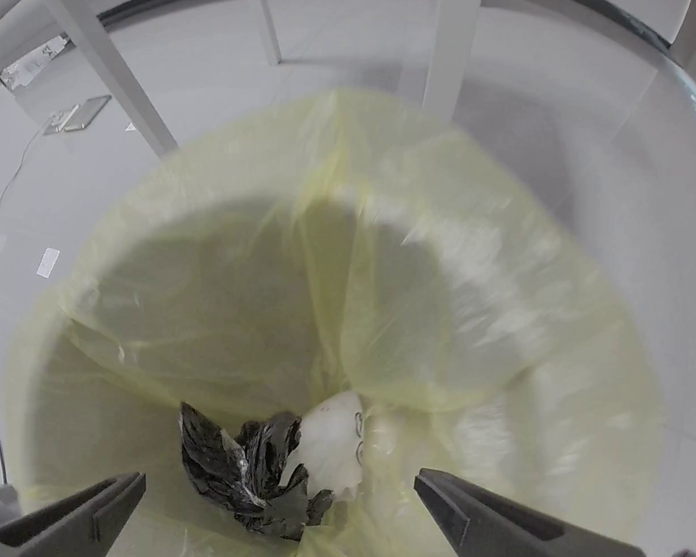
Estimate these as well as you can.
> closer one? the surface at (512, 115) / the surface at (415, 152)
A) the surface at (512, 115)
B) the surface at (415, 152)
B)
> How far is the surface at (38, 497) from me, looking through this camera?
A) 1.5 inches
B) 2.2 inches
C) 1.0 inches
B)
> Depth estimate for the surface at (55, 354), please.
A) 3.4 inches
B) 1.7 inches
A)
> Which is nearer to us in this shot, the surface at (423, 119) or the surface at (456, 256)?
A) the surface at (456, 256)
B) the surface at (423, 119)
A)
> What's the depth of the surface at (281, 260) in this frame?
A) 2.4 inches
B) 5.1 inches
B)
